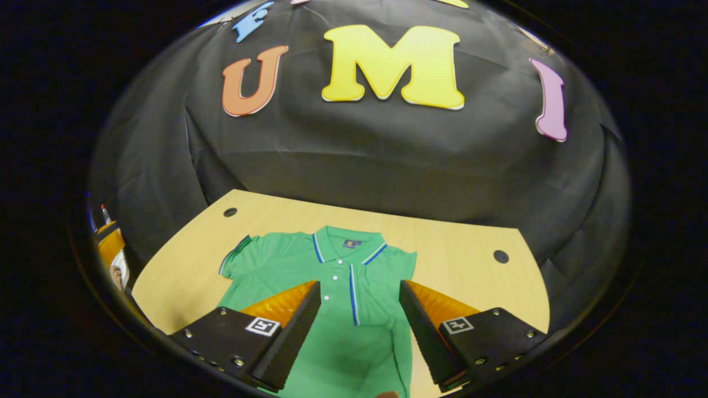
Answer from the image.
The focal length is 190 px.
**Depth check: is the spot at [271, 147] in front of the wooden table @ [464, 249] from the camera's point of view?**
nope

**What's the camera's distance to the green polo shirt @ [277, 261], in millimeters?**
roughly 362 mm

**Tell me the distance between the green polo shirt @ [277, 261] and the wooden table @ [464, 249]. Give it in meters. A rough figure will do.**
roughly 0.46 m

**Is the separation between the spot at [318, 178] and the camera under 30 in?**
yep

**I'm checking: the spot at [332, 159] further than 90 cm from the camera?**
nope

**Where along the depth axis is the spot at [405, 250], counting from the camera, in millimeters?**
roughly 410 mm

